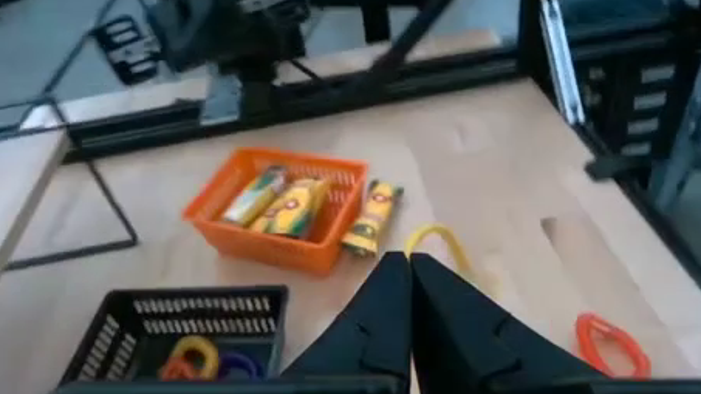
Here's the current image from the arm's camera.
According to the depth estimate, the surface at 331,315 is 0.439 metres from the camera.
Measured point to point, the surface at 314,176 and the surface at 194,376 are 0.218 metres apart.
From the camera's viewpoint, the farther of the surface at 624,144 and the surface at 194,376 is the surface at 624,144.
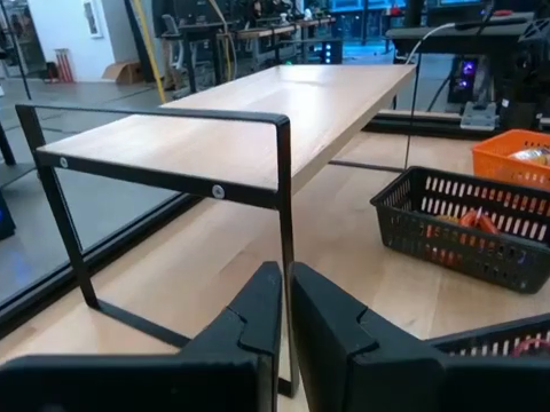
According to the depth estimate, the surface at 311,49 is 3.643 metres from the camera.
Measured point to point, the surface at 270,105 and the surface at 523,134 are 0.374 metres apart.
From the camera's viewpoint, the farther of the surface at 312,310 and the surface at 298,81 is the surface at 298,81.
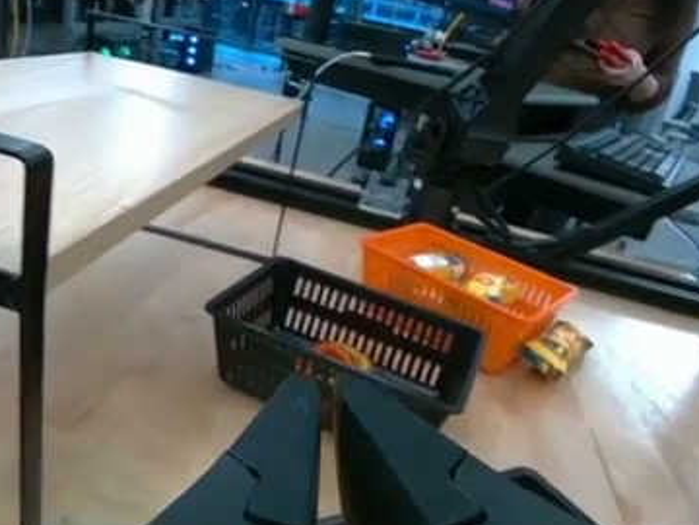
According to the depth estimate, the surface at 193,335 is 0.438 metres from the camera.
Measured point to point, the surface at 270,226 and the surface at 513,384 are 0.310 metres apart.
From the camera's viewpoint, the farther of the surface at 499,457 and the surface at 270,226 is the surface at 270,226.
